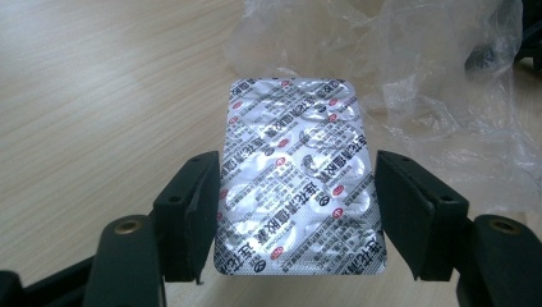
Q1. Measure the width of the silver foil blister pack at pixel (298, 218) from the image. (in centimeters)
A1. 5.3 cm

